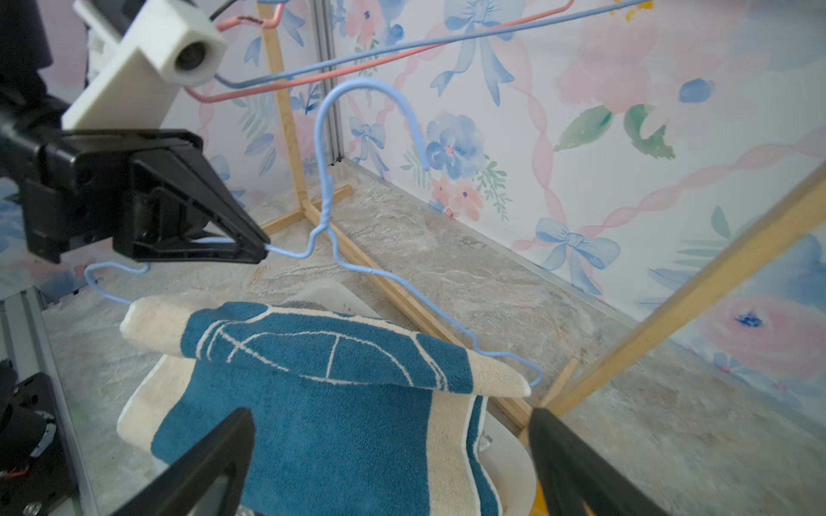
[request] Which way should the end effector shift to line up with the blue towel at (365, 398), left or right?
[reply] Left
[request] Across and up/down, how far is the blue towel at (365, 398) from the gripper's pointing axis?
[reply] Left 2.8 centimetres, then down 13.2 centimetres
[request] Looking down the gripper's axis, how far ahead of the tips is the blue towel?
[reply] ~11.6 centimetres
